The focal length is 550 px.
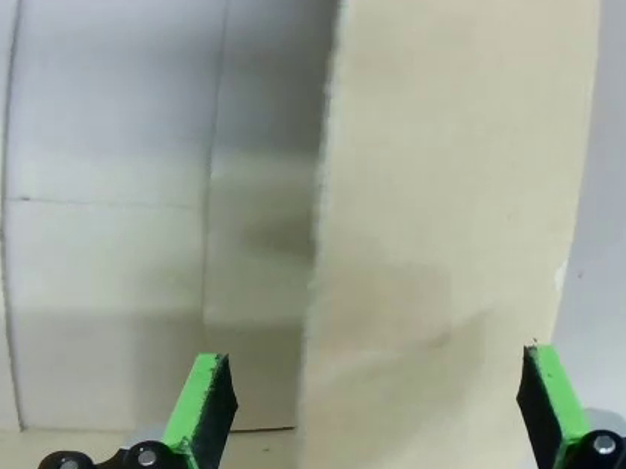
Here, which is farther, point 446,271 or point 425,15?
point 446,271

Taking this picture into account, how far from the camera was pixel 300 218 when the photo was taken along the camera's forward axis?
0.268 metres

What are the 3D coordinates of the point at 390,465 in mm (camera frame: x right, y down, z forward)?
(22, 70, 155)

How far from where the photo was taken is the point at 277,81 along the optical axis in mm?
248

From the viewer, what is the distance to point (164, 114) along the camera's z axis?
23.9cm

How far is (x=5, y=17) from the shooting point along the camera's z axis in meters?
0.206

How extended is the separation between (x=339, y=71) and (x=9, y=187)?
0.190 meters

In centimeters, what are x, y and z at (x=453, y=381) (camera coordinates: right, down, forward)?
(4.3, 4.6, 16.3)

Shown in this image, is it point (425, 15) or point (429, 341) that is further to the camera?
point (429, 341)

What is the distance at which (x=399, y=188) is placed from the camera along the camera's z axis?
128mm

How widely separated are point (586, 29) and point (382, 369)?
13.3cm

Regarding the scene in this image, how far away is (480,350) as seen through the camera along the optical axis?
16.8 cm

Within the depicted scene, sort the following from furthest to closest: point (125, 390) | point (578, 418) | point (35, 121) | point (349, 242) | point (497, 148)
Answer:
point (125, 390) > point (35, 121) > point (497, 148) > point (349, 242) > point (578, 418)

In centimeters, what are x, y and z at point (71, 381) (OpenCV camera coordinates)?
(-12.6, 7.6, 25.9)

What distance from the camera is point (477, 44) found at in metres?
0.132

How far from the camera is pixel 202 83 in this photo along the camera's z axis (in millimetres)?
240

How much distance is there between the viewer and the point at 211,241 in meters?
0.260

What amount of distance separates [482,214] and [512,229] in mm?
18

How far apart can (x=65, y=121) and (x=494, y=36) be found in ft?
0.612

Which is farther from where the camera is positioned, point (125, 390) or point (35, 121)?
point (125, 390)

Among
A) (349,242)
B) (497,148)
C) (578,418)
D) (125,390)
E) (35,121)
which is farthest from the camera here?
(125,390)

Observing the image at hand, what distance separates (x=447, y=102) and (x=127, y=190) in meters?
0.165
